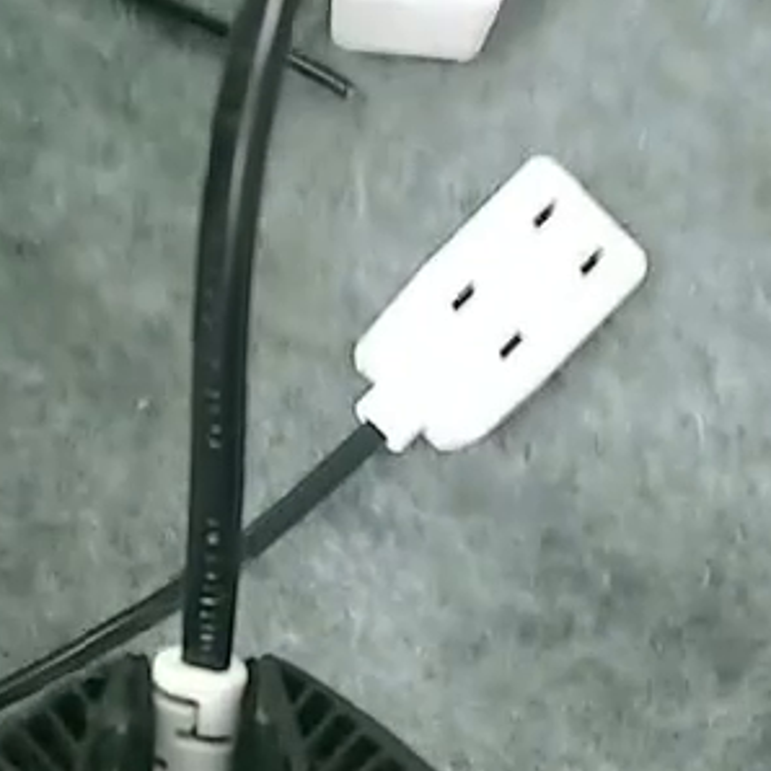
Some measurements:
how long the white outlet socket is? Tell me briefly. Somewhere around 0.059 m.
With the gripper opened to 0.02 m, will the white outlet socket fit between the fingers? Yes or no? no
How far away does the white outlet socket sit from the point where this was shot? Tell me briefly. Estimated at 0.226 m.
